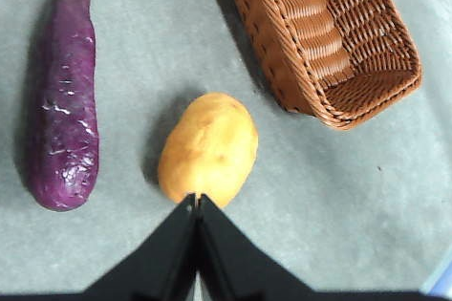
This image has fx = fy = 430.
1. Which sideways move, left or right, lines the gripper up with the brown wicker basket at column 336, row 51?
right
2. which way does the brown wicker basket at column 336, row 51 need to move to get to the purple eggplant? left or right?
left
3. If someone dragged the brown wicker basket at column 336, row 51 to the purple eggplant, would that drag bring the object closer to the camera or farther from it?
closer
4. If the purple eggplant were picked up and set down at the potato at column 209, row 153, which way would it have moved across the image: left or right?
right
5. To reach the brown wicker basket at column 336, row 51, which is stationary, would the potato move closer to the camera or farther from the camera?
farther
